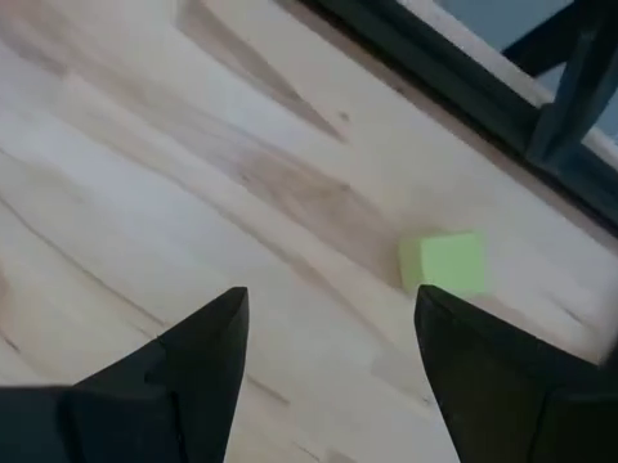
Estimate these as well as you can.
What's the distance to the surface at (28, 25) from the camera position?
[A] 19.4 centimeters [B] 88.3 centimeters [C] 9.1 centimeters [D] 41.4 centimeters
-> [A]
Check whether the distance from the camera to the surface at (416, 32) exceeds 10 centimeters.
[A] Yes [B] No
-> [A]
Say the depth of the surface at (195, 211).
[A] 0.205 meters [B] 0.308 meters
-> [A]
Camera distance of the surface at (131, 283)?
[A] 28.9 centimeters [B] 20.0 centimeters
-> [B]
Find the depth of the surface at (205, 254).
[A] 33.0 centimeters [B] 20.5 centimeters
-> [B]
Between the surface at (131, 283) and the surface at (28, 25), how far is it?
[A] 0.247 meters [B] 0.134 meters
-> [B]
